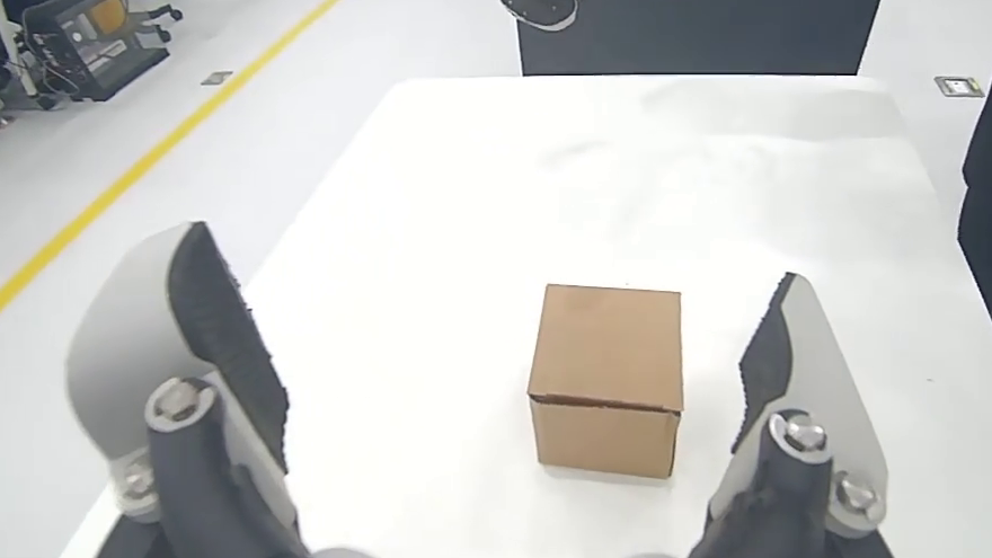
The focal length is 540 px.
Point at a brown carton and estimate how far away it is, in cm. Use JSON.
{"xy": [604, 388], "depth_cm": 28.5}
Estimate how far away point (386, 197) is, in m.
0.567
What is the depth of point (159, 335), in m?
0.083
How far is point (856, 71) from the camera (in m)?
1.108
